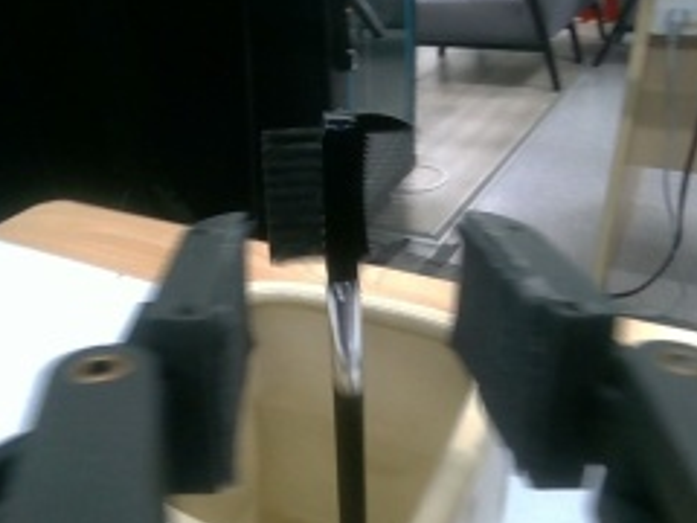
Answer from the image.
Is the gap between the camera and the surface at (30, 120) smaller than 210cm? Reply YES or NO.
YES.
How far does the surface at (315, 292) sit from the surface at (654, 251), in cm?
About 178.6cm.
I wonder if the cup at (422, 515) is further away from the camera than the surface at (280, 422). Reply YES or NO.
NO.
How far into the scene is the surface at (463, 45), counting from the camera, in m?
About 3.099m.
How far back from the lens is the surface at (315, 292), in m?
About 0.170m.
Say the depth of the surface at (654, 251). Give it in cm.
About 175.0cm.
